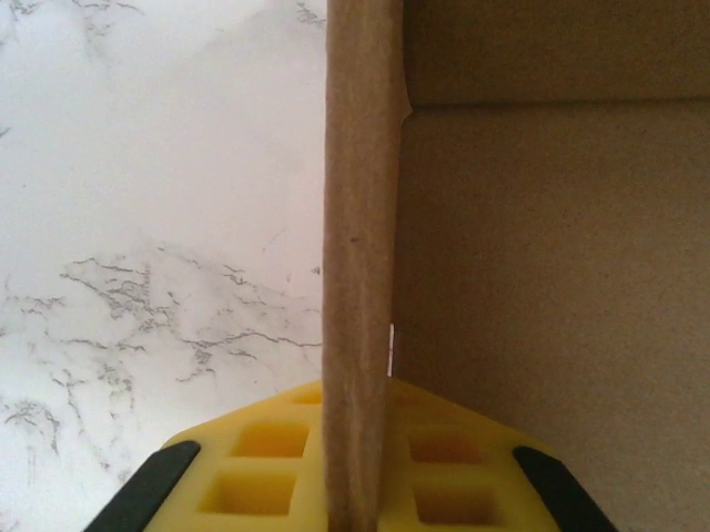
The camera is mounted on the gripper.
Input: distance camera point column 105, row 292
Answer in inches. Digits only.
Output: 5.8
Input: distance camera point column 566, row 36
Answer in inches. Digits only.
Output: 4.1
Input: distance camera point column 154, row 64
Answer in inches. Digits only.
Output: 6.0
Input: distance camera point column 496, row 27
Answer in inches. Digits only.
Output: 4.2
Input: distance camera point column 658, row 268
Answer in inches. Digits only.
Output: 4.0
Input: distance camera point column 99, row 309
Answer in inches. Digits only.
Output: 5.8
